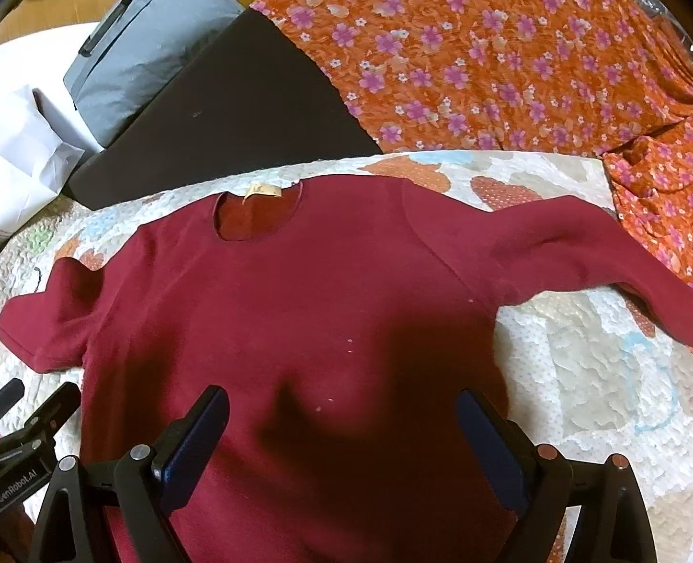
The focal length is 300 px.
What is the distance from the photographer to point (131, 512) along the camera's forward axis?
0.119ft

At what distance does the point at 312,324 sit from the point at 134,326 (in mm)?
174

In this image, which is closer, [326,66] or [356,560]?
[356,560]

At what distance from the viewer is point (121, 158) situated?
1.281 feet

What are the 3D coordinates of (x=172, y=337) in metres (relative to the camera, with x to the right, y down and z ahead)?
(-0.141, 0.043, 0.207)

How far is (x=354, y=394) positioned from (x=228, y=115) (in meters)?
0.406

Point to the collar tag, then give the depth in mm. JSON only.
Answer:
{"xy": [261, 189], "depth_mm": 302}

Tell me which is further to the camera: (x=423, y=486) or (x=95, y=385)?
(x=95, y=385)

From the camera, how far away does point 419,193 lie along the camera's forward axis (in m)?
0.269

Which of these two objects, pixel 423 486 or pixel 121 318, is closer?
pixel 423 486

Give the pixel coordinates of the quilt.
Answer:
[590,375]

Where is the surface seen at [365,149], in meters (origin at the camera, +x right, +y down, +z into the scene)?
(0.029, -0.194, 0.402)

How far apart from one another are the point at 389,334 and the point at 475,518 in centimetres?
12.0

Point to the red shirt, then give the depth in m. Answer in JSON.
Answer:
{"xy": [298, 314], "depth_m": 0.202}

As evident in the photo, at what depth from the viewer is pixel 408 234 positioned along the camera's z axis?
22.9 cm

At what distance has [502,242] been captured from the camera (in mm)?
200

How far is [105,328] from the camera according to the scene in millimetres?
219

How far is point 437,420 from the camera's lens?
5.45 inches

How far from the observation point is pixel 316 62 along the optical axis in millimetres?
304

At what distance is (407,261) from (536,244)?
0.372 ft
